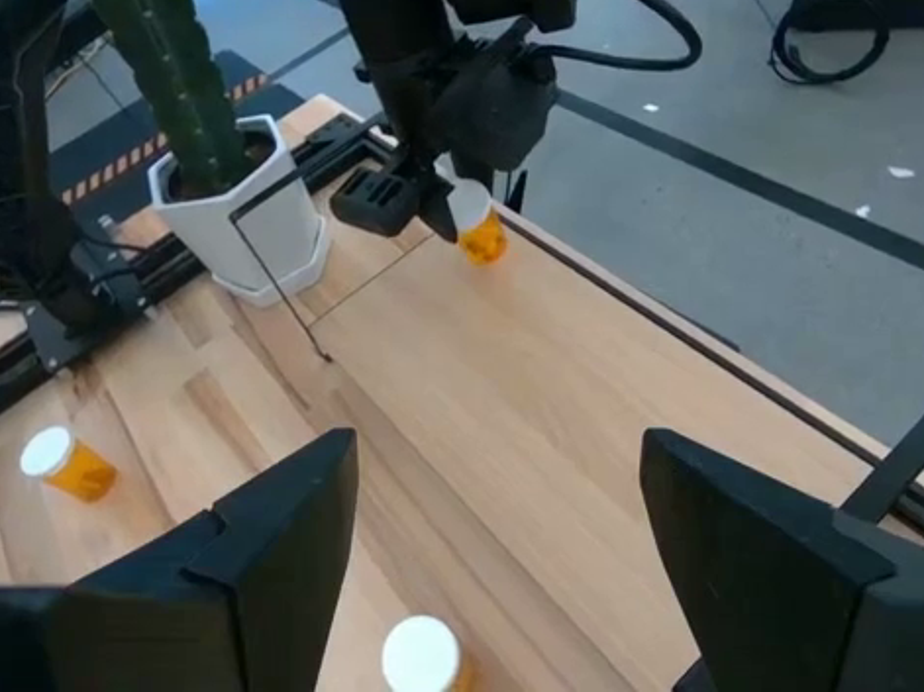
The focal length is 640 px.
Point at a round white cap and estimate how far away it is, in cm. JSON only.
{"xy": [48, 449], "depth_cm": 52.5}
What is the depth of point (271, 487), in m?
0.081
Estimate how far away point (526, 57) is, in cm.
37.1
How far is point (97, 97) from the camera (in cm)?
297.8
